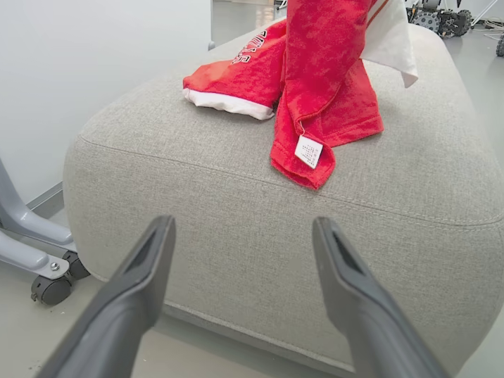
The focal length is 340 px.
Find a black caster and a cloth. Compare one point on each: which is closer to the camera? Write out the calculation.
Black caster: at (50, 288), depth ≈ 62.8 cm
Cloth: at (293, 70), depth ≈ 36.6 cm
Depths: 36.6 < 62.8
Answer: cloth
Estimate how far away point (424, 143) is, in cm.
38.3
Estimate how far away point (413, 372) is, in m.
0.070
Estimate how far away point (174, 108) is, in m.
0.452
